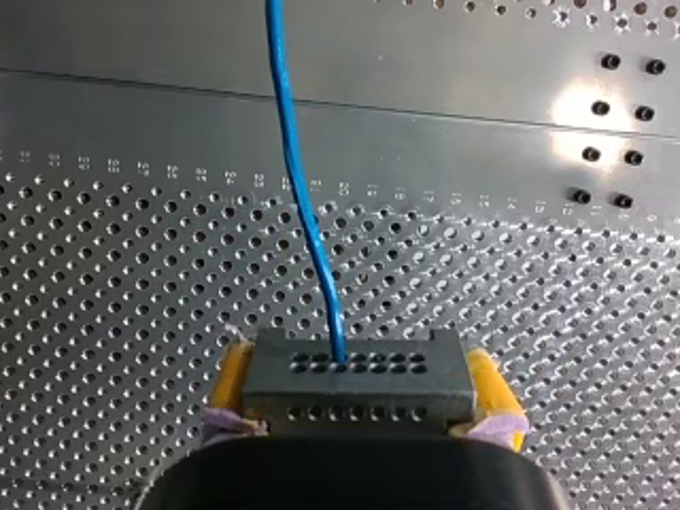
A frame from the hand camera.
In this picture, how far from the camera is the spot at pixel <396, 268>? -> That's 46.6 cm.
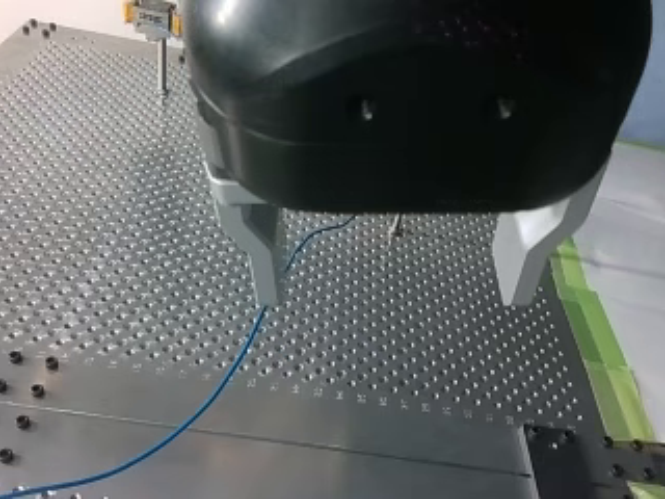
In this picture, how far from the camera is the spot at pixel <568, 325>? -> That's 69.4 cm.
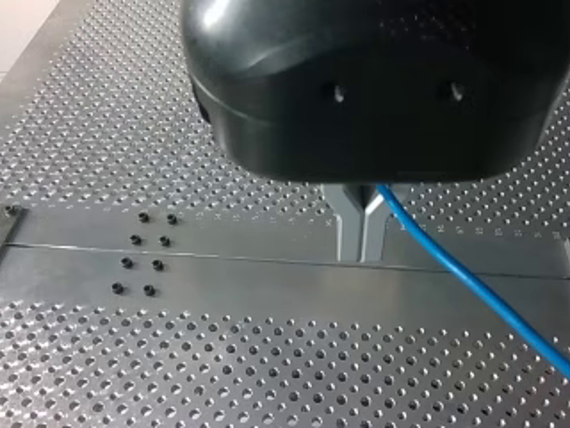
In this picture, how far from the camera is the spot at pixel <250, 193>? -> That's 60.9 cm.
